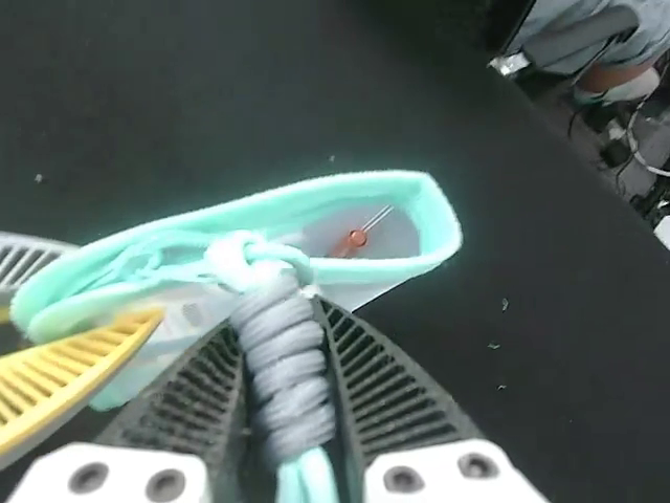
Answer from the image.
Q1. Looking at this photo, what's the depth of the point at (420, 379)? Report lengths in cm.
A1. About 9.5 cm from the camera.

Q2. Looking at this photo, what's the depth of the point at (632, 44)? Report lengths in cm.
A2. About 107.6 cm from the camera.

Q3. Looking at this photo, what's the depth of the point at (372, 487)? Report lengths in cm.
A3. About 7.3 cm from the camera.

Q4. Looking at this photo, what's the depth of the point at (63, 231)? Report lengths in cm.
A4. About 33.9 cm from the camera.

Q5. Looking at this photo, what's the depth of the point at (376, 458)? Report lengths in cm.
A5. About 7.9 cm from the camera.

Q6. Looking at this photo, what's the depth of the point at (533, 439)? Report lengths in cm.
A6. About 35.6 cm from the camera.

